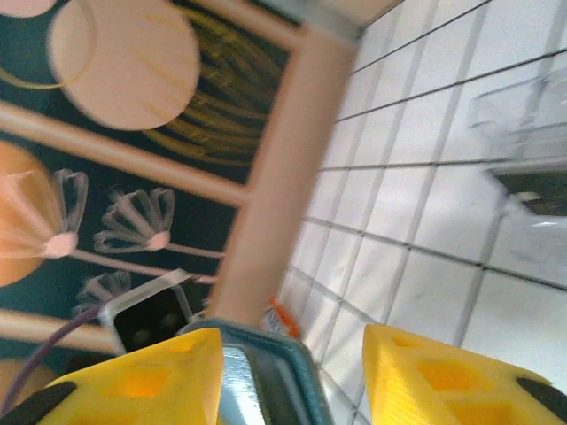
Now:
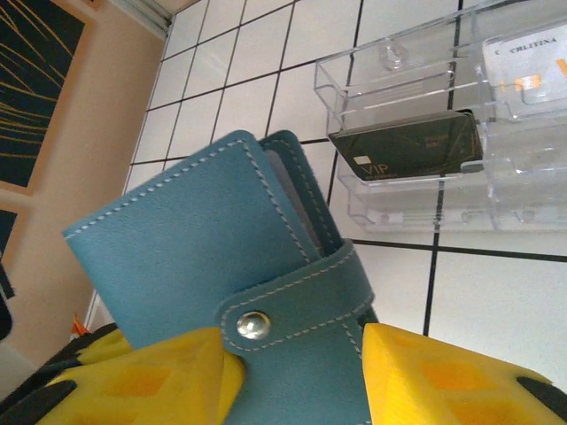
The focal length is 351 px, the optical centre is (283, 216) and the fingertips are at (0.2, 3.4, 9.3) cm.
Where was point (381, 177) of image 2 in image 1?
[553, 215]
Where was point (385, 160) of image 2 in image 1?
[555, 198]
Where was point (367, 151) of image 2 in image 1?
[535, 187]
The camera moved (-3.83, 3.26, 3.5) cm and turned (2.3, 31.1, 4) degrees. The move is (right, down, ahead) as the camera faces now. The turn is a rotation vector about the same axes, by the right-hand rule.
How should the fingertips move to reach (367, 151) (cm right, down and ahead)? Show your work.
Match in image 1: (535, 187)
Lens distortion: small
With the camera's turn undone = (535, 187) rotated by (-2.3, -31.1, -4) degrees = (309, 197)
Parallax in x = 309 - 367 = -58 px
Pixels from centre = 309 - 283 = 26 px
Depth = (focal length × move right - pixels from centre × move ahead) / parallax = (351 × (-3.83) - 26 × 3.5) / (-58) = (-1344.33 - 91) / (-58) = -1435.33 / (-58) = 24.7 cm
Right of the camera = (x - centre x) × depth / focal length = (367 - 283) × 24.7 / 351 = 5.9 cm
Down from the camera = (y - centre y) × depth / focal length = (151 - 216) × 24.7 / 351 = -4.6 cm
From the fingertips = (right, down, depth) - fingertips = (5.9, -4.6, 24.7) - (0.2, 3.4, 9.3) = (5.7, -8.0, 15.4) cm
Between the fingers? no
